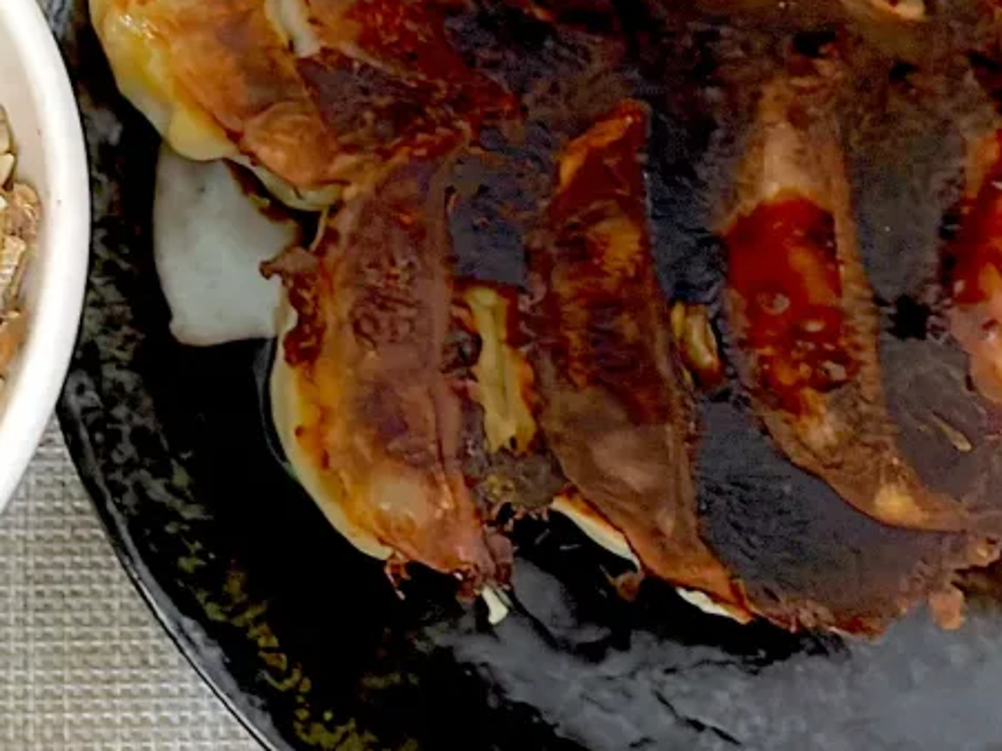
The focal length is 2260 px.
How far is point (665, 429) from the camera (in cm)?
38.8
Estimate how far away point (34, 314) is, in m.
0.368
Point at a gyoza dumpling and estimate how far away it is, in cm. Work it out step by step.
Position in the image: (618, 365)
Edges: (578, 138), (654, 574)
Apparent span = sqrt((654 - 578)^2 + (574 - 138)^2) = 443 px
Real span ≈ 7.7 cm
Distance = focal length * real span / apparent span = 2260 * 7.7 / 443 = 39.3 cm
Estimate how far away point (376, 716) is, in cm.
40.2
